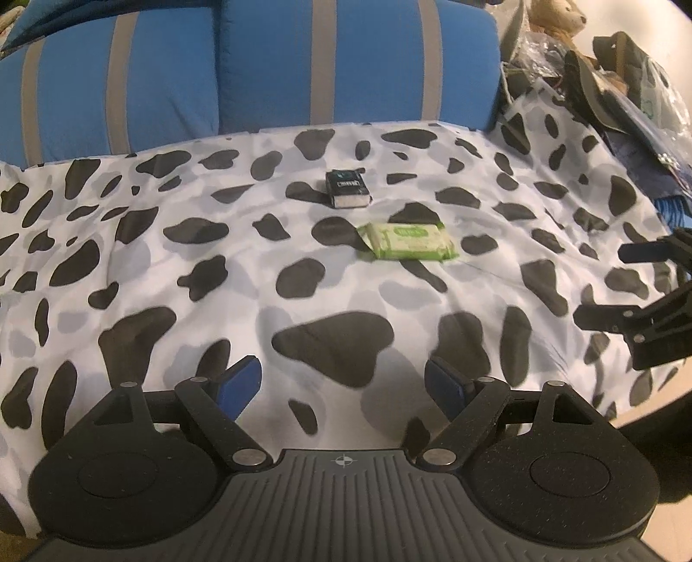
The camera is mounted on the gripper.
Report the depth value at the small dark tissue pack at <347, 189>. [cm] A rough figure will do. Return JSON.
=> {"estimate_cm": 42}
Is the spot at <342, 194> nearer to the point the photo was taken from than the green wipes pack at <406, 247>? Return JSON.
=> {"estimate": false}
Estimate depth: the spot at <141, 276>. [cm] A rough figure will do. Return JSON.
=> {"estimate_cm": 30}
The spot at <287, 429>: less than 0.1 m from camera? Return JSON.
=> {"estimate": false}
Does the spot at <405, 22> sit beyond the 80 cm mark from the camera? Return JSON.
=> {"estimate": false}
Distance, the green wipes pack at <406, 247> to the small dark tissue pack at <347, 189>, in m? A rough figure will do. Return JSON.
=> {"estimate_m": 0.13}
